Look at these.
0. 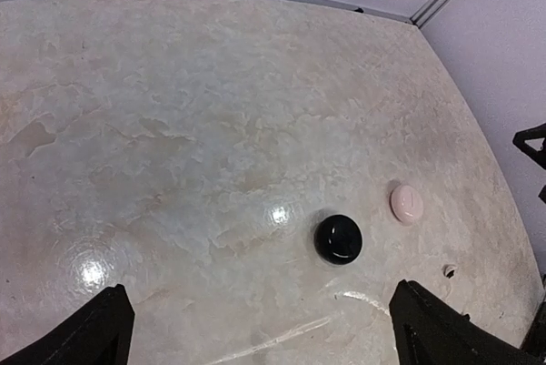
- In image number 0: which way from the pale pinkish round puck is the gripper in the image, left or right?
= left
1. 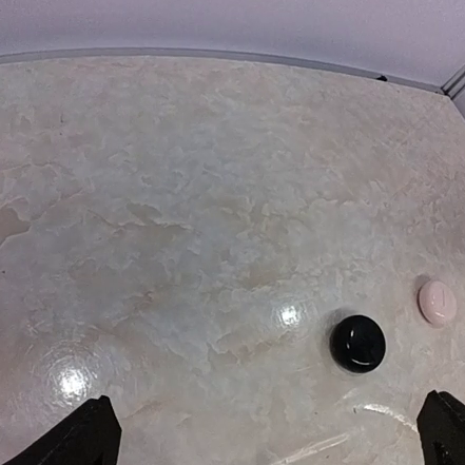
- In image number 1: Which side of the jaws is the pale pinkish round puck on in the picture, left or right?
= right
